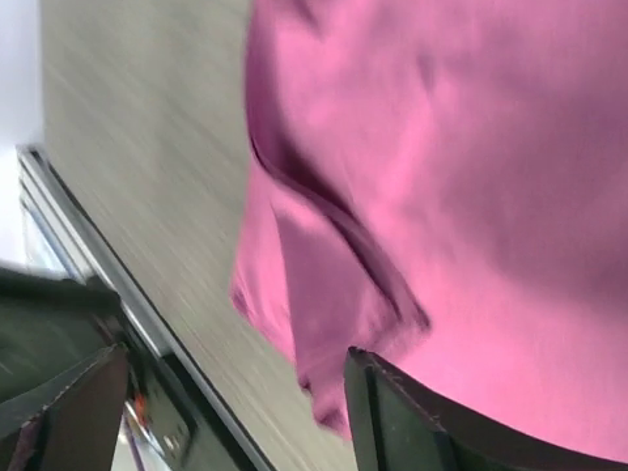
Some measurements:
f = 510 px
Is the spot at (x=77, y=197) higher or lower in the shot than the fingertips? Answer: The spot at (x=77, y=197) is higher in the shot.
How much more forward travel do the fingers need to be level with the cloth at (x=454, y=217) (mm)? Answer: The cloth at (x=454, y=217) is 59 millimetres ahead.
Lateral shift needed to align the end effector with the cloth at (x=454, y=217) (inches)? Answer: That's 3.1 inches to the right.
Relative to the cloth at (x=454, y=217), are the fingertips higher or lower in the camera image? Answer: In the camera image, the fingertips appear lower than the cloth at (x=454, y=217).
